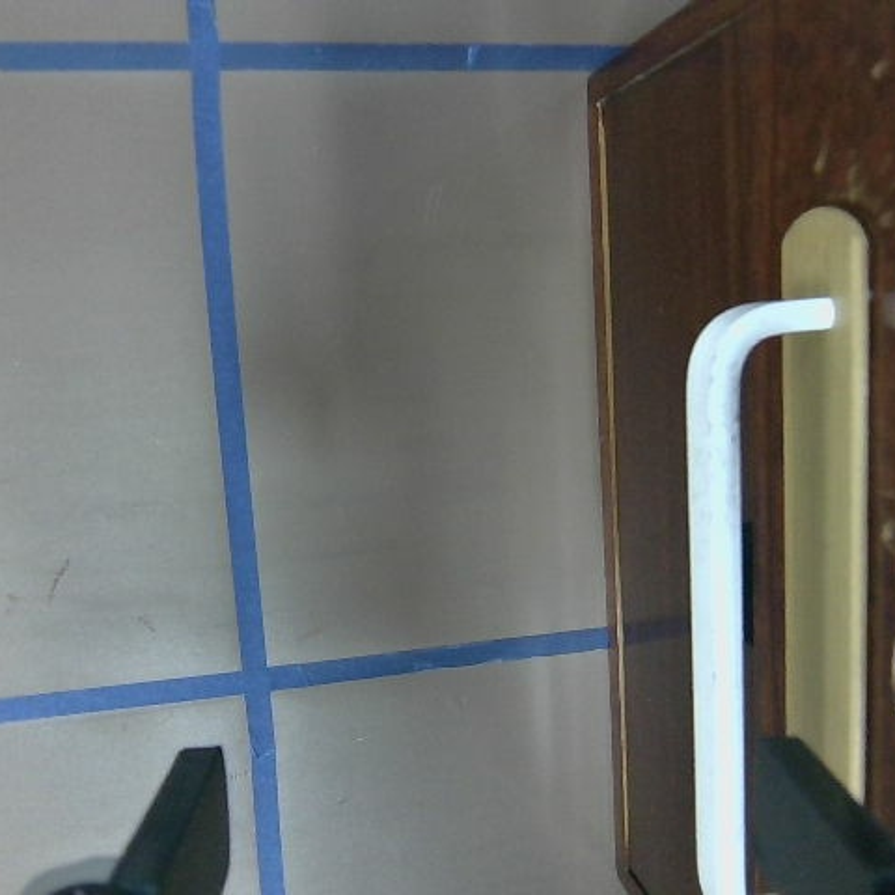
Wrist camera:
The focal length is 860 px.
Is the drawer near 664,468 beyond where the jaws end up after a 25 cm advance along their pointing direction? No.
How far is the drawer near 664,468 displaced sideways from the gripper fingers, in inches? right: 3
